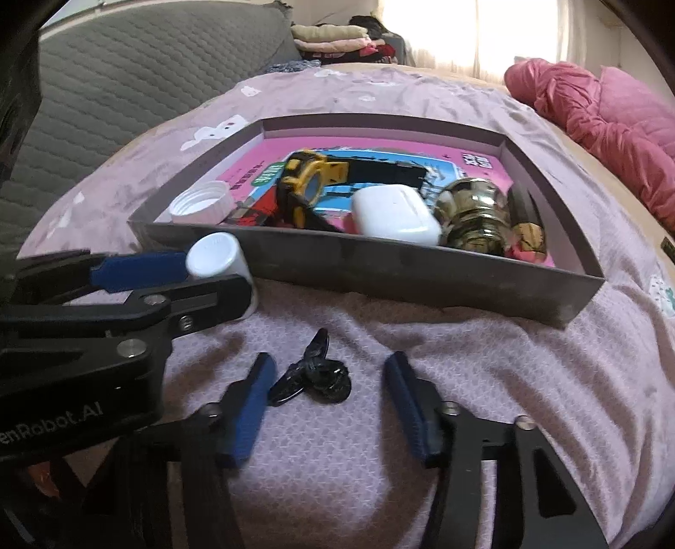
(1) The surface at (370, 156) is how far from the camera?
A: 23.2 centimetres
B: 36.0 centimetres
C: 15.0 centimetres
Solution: A
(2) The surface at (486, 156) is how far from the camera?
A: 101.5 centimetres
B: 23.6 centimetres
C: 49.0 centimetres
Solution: B
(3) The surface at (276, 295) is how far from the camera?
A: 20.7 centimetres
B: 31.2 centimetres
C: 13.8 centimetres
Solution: C
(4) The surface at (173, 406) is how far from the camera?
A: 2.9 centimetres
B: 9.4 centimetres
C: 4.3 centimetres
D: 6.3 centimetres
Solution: B
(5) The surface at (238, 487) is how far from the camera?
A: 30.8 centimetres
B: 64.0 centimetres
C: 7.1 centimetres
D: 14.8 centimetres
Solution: C
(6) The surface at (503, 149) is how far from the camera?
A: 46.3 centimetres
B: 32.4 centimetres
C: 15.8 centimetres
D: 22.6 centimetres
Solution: D
